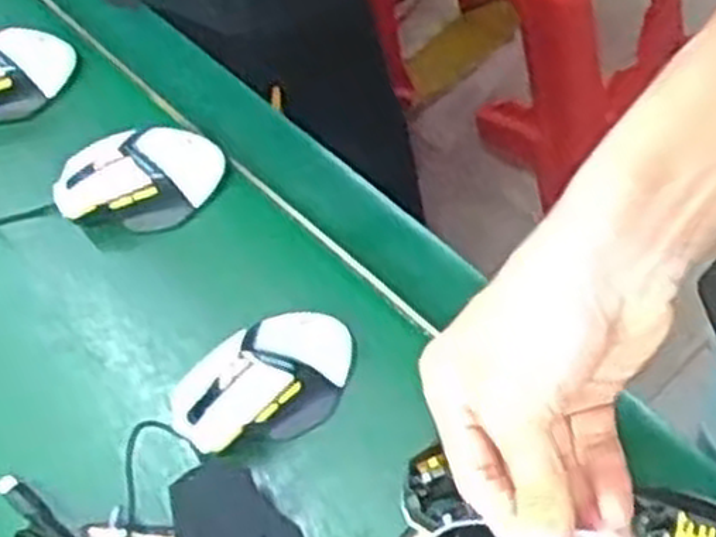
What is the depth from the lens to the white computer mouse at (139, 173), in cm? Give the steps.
Edge pixels: (55, 180), (224, 180)
Actual size across the view ≈ 12.0 cm
Size in pixels = 224 − 55 = 169 px
Focal length ≈ 1070 px
Distance from the camera = focal length × actual size / size in pixels = 1070 × 12.0 / 169 = 76.0 cm
